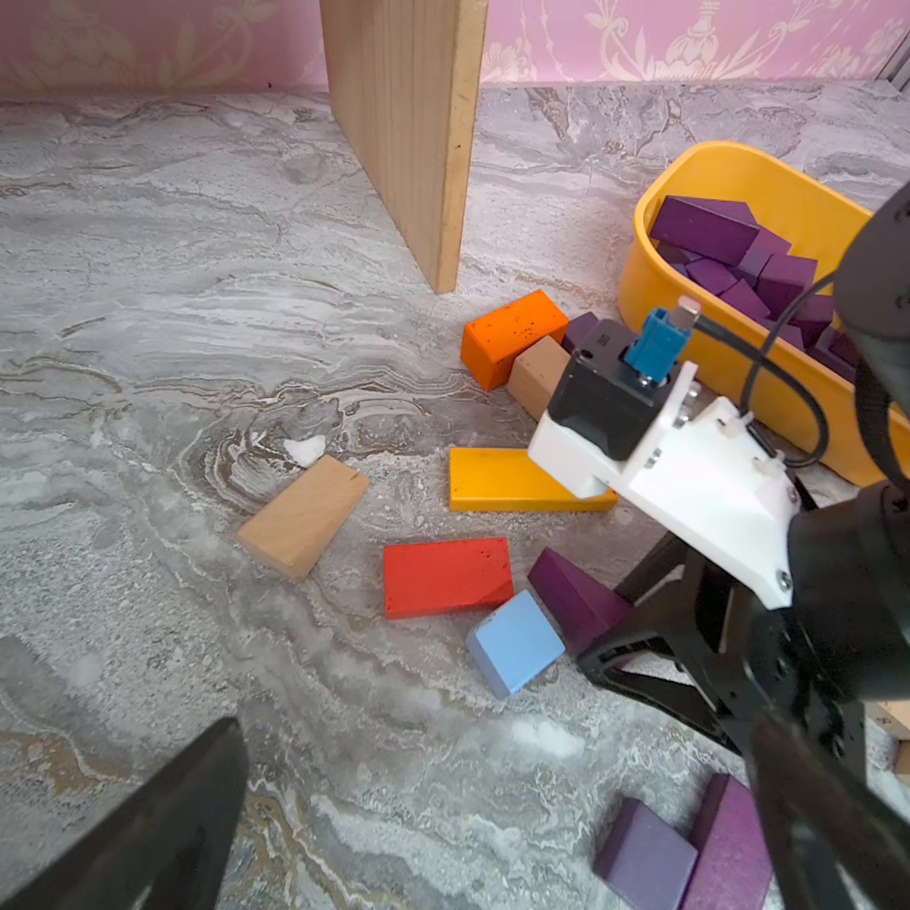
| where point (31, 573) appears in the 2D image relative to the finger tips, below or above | above |
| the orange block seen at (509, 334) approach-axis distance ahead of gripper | 9in |
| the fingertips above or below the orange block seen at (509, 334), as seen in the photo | below |
